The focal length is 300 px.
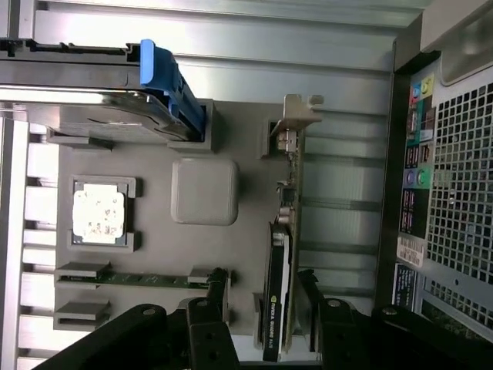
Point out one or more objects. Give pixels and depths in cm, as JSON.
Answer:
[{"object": "black cooler", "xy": [275, 309], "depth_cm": 20.0}, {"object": "silver bracket", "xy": [296, 116], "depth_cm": 15.0}]

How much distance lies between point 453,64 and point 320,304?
0.655ft

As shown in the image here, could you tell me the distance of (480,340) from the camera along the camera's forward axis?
0.554ft

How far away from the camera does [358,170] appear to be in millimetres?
274

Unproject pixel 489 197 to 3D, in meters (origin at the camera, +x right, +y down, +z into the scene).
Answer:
(0.134, 0.005, 0.165)

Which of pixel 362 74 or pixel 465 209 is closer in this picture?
pixel 465 209

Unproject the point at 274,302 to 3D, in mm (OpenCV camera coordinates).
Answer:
(19, 75, 200)

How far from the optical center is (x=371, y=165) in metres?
0.273

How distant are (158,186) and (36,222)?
0.124 meters

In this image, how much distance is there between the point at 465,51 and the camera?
0.205 meters

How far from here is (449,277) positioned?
192 mm

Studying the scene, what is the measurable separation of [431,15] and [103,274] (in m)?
0.319

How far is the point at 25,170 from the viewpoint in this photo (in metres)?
0.278

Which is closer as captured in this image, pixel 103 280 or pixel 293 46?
pixel 103 280

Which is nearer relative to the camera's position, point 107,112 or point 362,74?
point 107,112

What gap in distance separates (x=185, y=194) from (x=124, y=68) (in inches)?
2.18

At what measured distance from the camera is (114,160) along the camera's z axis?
269 millimetres

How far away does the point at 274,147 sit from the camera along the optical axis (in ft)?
0.834
